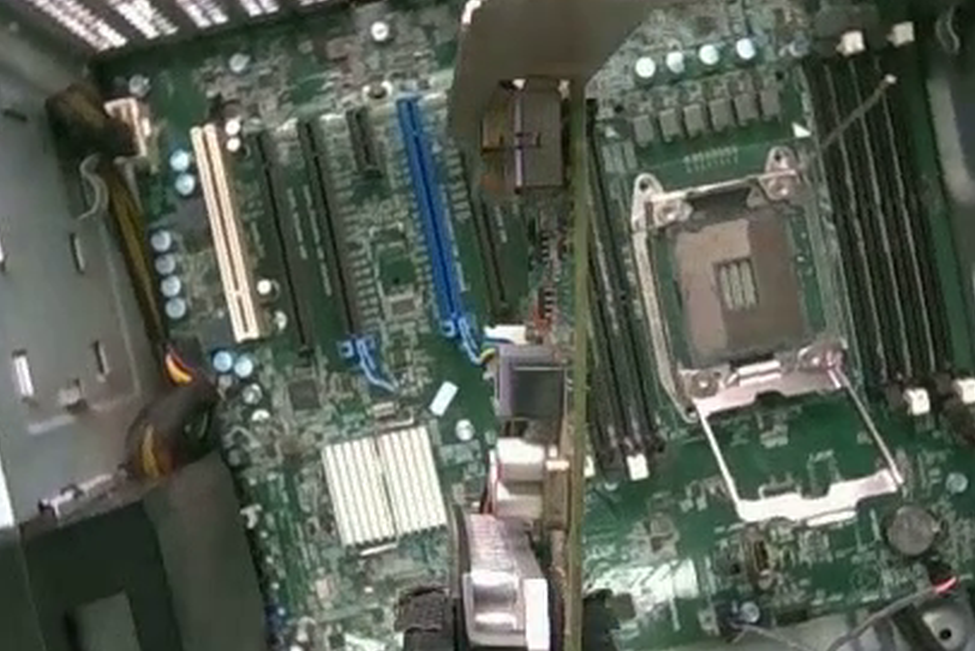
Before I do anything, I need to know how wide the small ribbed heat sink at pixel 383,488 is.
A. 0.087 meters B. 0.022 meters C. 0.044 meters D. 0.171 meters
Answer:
C
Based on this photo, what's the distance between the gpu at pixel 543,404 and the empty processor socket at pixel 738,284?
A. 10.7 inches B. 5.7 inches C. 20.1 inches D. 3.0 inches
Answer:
A
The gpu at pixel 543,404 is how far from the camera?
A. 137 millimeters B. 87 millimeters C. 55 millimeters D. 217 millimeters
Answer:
A
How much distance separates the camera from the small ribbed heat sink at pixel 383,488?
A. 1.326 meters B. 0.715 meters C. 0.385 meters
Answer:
C
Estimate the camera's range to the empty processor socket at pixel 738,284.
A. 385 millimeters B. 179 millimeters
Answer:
A
